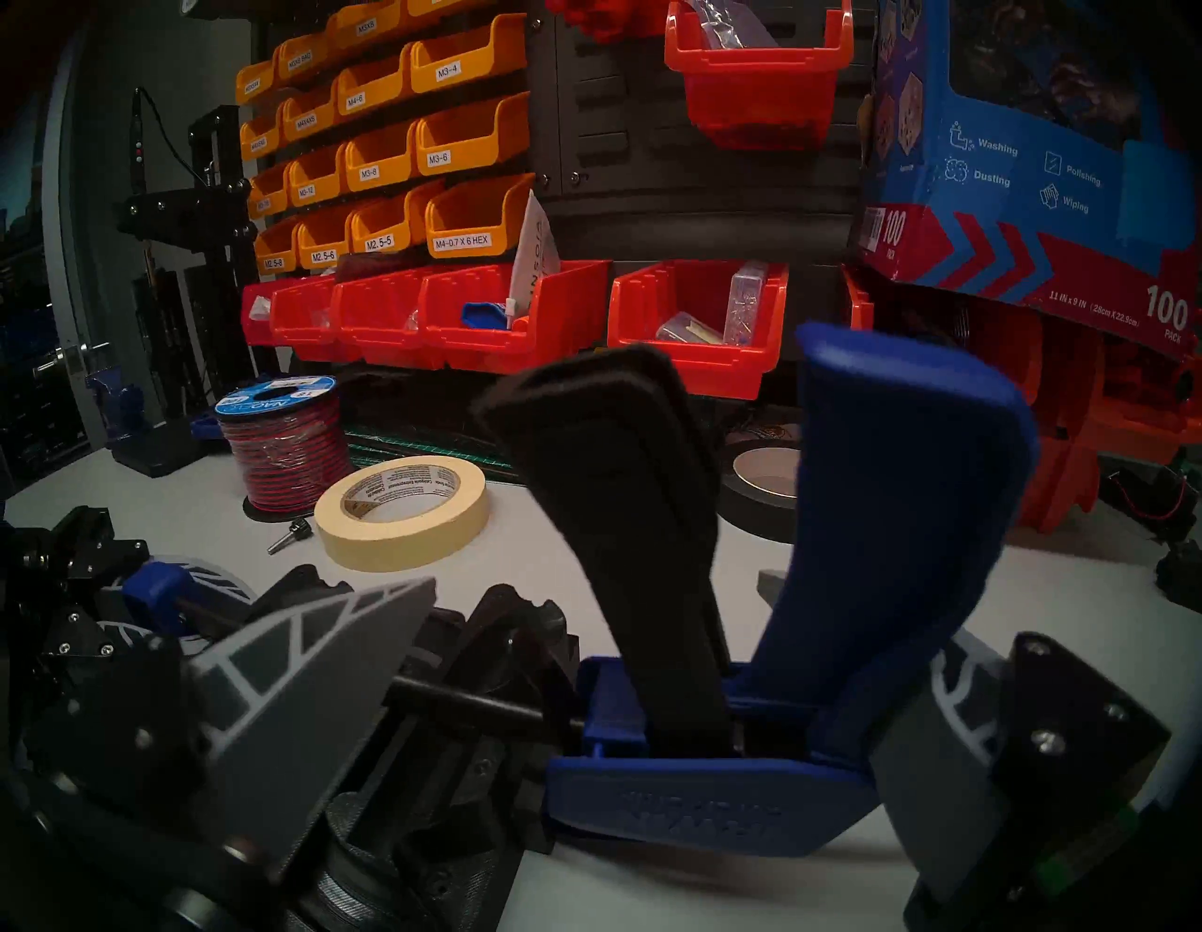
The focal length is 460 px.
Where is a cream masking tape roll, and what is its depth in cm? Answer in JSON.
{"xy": [381, 545], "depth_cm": 26.1}
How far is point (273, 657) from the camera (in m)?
0.067
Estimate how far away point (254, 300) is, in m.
0.456
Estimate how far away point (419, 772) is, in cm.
11.8
